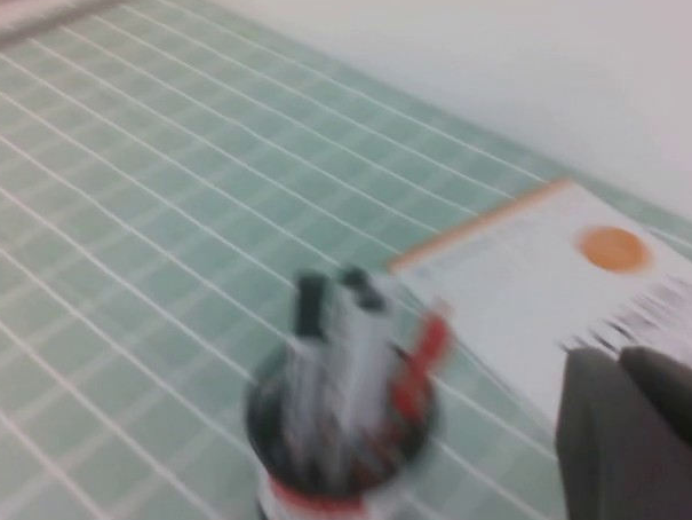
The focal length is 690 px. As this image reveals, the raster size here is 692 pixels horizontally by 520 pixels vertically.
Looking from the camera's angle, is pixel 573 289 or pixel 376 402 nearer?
pixel 376 402

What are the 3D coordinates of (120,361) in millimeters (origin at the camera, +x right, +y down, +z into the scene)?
(-151, 68, 465)

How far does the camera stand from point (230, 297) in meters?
0.501

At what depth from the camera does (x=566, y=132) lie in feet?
2.060

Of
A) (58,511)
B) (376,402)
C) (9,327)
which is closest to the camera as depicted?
(376,402)

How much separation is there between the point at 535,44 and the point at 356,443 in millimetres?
433

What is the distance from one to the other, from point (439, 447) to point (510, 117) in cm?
35.6

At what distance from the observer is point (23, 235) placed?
548 millimetres

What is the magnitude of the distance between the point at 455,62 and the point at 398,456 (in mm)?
465

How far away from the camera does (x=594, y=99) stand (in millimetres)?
595

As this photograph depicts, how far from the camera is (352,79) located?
2.451ft

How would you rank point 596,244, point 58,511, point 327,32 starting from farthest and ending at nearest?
point 327,32 > point 596,244 > point 58,511

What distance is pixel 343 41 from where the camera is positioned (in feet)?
2.487

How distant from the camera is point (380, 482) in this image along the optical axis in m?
0.303

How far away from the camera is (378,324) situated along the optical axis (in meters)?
0.270

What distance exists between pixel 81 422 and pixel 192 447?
0.074m

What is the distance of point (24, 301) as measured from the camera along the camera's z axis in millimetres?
502

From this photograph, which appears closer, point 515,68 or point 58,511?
point 58,511

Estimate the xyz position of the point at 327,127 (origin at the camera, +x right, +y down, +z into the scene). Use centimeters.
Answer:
(-1.8, -12.9, 67.3)

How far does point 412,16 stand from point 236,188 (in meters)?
0.251

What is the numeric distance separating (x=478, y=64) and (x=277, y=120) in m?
0.199

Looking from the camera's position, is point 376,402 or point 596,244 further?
point 596,244

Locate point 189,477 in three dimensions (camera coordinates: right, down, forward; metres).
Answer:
(-0.092, 0.127, 0.404)
